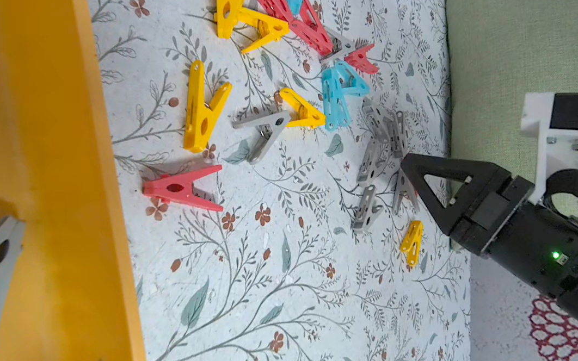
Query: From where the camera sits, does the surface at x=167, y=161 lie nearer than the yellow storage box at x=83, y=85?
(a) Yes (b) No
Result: b
